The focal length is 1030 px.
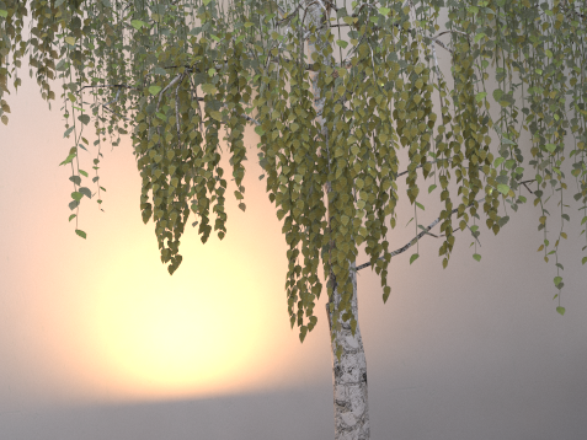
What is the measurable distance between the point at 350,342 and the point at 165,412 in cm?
114

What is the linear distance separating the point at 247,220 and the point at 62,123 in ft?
2.76

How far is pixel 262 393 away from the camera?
402cm

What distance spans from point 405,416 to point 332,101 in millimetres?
1844

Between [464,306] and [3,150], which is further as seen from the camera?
[3,150]

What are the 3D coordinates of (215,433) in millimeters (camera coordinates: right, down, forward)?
(-258, 805, 4090)

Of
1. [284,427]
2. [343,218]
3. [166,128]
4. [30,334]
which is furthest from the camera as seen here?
[30,334]

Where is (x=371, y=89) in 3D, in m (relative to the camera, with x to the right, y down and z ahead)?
(0.16, -0.28, 2.19)

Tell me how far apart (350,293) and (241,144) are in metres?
0.48

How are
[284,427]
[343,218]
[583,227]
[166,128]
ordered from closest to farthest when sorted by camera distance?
[343,218] < [166,128] < [583,227] < [284,427]

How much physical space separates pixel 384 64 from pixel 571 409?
1.76m

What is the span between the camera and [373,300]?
12.6 feet

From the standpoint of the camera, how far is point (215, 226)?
2478 mm

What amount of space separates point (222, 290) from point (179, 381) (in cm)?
39

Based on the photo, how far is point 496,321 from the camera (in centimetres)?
369

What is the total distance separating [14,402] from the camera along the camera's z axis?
4.38 m

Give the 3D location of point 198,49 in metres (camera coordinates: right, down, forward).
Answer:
(-0.22, -0.41, 2.57)

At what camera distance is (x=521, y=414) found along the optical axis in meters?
3.67

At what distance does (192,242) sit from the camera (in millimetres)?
4092

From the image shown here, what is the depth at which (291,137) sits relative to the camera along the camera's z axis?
2227mm

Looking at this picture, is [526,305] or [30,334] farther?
[30,334]

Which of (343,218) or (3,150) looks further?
(3,150)

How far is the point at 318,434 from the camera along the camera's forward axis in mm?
3945
